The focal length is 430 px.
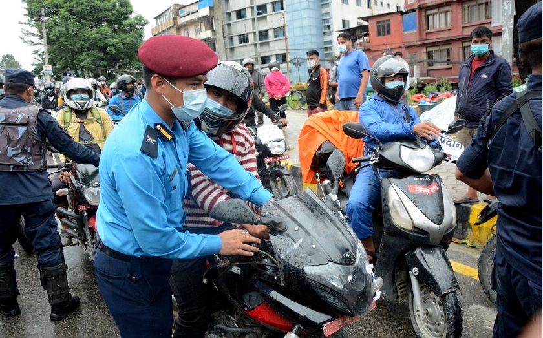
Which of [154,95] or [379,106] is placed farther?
[379,106]

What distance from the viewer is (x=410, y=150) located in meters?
2.87

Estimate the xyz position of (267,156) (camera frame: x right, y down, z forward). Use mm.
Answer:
(-46, -168, 5637)

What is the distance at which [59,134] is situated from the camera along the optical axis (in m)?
3.38

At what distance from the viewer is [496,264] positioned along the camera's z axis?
72.9 inches

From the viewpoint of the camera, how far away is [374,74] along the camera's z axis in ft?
11.1

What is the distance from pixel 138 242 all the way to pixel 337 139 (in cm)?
233

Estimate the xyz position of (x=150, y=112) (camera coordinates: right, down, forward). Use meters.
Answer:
(-0.50, -0.23, 1.79)

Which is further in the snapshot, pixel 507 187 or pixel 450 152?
pixel 450 152

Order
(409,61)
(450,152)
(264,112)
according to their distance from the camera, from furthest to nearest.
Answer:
1. (409,61)
2. (264,112)
3. (450,152)

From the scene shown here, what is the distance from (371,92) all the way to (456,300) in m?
14.3

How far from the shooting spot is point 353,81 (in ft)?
22.7

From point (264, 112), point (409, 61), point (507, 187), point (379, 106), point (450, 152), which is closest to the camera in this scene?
point (507, 187)

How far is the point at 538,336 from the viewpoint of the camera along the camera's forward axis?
1608 mm

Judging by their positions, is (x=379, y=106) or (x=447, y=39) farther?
(x=447, y=39)

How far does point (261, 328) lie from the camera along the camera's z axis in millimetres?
1993

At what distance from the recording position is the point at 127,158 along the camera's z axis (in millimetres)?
1616

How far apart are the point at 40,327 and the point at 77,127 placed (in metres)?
2.29

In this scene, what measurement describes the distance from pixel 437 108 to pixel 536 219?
5.44 meters

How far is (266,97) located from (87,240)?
20.5 meters

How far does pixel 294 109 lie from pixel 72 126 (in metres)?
14.5

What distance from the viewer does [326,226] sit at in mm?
1796

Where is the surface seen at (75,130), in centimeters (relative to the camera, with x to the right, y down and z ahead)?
(-219, -43, 487)
